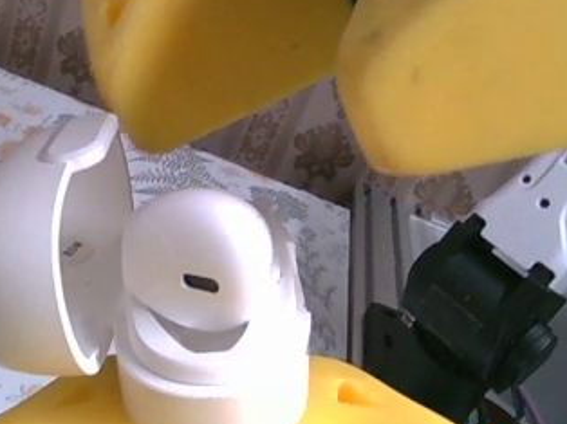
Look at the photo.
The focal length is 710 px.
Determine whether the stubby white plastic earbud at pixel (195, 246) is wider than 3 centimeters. no
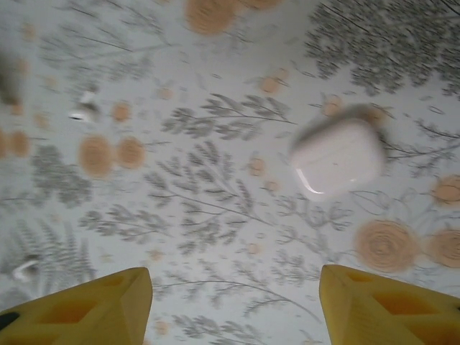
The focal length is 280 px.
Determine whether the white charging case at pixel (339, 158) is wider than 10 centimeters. no
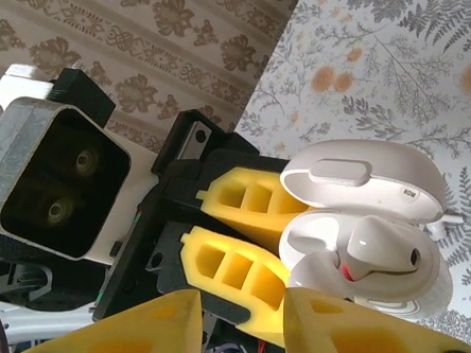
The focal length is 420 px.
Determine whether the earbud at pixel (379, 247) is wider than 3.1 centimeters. no
